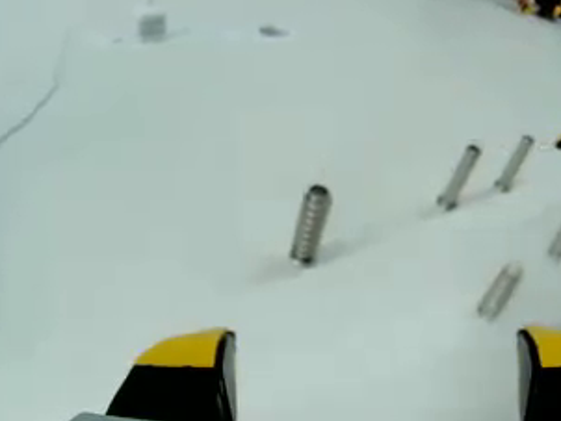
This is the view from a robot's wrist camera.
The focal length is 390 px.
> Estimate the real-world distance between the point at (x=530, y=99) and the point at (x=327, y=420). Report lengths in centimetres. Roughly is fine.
54 centimetres
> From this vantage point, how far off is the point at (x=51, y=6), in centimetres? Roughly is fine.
48 centimetres
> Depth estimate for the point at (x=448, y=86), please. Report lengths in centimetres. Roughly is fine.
46 centimetres
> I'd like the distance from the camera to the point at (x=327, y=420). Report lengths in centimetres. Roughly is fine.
18 centimetres
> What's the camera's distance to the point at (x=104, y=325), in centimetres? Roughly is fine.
20 centimetres
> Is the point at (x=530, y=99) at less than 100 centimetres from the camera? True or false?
true
